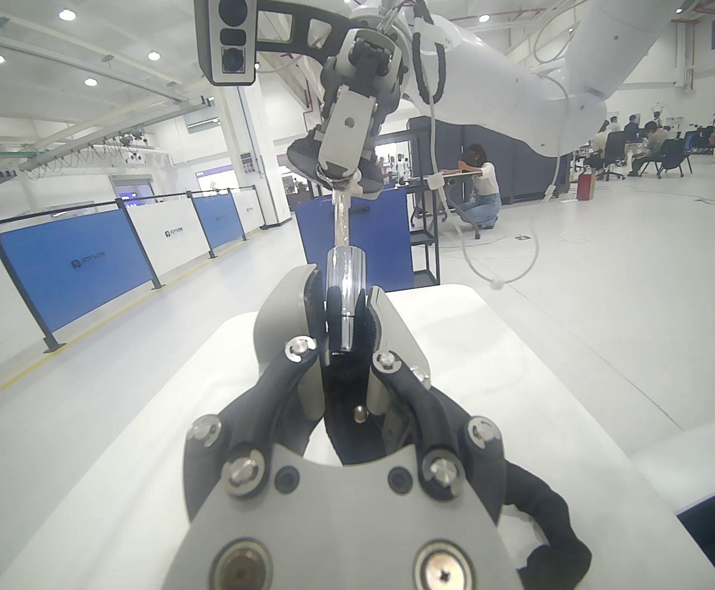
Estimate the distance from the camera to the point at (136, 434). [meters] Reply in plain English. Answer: Depth: 0.35 m.
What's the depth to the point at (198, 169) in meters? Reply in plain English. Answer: 5.75 m.
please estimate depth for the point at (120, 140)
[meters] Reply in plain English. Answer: Roughly 4.89 m from the viewpoint.
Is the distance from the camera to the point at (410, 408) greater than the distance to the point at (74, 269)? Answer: Nope.
